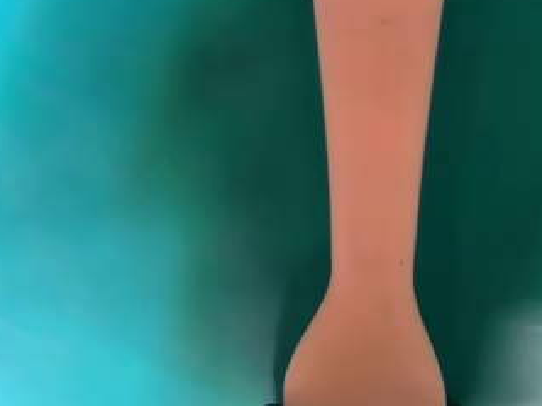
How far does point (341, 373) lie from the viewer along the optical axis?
81 millimetres

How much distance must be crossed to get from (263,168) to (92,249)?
0.115 ft

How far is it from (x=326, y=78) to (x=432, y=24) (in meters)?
0.015

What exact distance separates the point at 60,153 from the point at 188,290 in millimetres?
30

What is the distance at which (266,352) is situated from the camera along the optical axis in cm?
9.7

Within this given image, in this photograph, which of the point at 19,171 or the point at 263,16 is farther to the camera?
the point at 19,171

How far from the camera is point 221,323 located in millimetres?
98

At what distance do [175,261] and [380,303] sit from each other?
0.037 meters

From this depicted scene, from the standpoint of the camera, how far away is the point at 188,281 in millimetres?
97

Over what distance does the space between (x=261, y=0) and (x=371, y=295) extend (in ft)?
0.144

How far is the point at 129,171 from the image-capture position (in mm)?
93

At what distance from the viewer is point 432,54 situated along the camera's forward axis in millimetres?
70

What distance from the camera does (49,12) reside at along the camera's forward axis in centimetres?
8.8

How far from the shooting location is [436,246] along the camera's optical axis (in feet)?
0.268

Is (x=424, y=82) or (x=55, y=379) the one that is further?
(x=55, y=379)

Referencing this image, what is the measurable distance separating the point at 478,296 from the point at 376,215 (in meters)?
0.023

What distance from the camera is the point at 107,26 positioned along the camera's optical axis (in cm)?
8.6

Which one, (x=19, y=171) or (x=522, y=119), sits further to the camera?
(x=19, y=171)

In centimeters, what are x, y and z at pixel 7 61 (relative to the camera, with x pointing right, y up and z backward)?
(-4.0, 2.1, -9.3)

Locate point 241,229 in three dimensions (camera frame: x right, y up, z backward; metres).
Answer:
(-0.004, -0.004, -0.091)

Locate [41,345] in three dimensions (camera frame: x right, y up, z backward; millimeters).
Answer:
(-43, -28, -111)
